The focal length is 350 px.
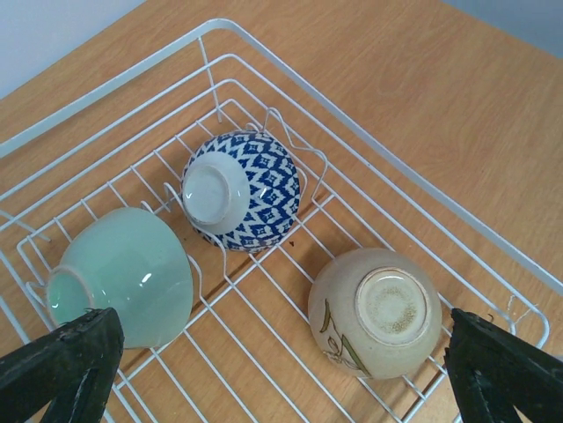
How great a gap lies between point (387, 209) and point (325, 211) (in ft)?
0.233

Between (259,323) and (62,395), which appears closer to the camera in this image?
(62,395)

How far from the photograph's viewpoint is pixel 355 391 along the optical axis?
30.8 centimetres

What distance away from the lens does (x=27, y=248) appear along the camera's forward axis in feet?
1.159

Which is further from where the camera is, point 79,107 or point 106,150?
point 106,150

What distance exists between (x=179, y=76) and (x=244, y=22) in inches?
5.28

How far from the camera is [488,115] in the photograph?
0.439 metres

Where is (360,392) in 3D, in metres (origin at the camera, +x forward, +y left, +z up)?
(0.307, -0.073, -0.165)

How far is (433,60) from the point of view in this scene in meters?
0.477

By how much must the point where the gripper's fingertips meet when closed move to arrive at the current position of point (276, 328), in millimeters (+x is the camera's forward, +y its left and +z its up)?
(233, 3, -80)

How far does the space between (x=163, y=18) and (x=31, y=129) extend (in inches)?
12.16

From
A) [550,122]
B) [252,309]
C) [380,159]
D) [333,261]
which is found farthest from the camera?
[550,122]

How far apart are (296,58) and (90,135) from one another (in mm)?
285

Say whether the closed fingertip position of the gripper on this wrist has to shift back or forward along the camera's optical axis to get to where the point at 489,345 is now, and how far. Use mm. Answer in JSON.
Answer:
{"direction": "back", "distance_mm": 22}

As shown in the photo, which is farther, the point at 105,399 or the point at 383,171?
the point at 383,171

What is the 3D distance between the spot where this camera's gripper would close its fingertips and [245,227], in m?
0.191

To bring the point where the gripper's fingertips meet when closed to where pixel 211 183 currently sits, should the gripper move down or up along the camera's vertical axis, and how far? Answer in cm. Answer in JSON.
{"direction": "up", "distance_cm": 5.4}

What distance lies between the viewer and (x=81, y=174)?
1.139 ft

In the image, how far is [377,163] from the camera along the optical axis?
0.405 metres

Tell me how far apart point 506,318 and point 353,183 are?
0.199 metres

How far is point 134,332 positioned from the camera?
0.811 feet

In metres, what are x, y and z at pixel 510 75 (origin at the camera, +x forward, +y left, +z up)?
(0.469, -0.319, 0.183)

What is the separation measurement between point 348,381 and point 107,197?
31.1cm

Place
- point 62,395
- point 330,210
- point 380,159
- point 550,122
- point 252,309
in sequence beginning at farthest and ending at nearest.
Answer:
point 550,122 > point 380,159 > point 330,210 > point 252,309 > point 62,395

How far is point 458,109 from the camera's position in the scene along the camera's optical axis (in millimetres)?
442

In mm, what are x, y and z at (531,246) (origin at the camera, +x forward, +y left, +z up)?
(369, -274, -40)

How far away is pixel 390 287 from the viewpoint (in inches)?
10.68
